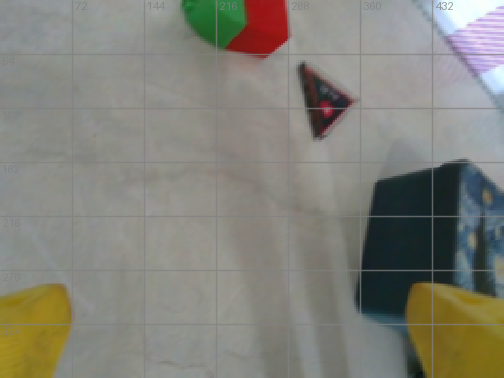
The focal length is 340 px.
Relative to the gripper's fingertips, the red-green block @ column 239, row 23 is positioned 0.2 cm right, 6.6 cm up and 17.5 cm forward.
